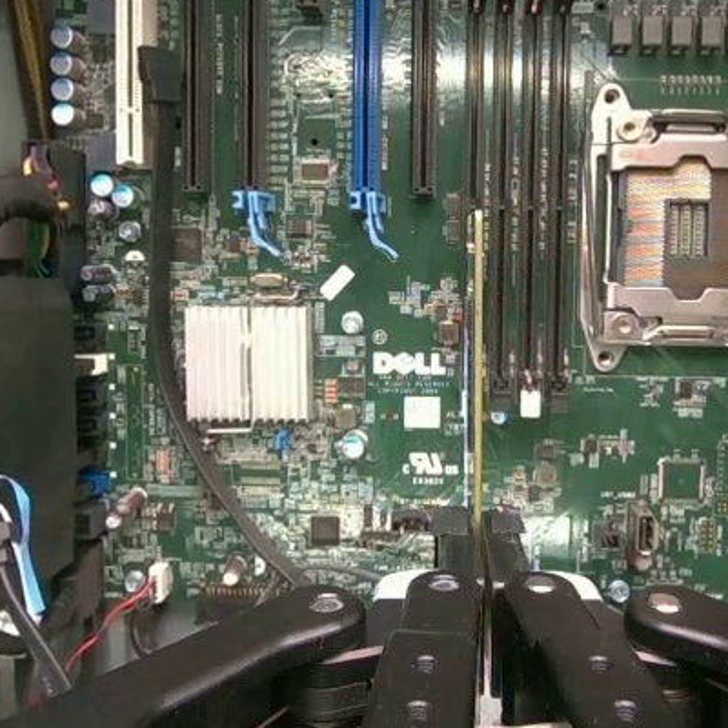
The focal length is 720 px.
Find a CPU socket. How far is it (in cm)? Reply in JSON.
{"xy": [685, 222], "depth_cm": 25.9}
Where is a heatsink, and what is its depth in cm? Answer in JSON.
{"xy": [248, 353], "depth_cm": 26.0}
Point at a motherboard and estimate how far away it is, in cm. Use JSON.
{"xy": [532, 246], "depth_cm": 26.0}
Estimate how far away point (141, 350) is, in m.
0.268
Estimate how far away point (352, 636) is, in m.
0.098
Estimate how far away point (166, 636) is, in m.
0.276
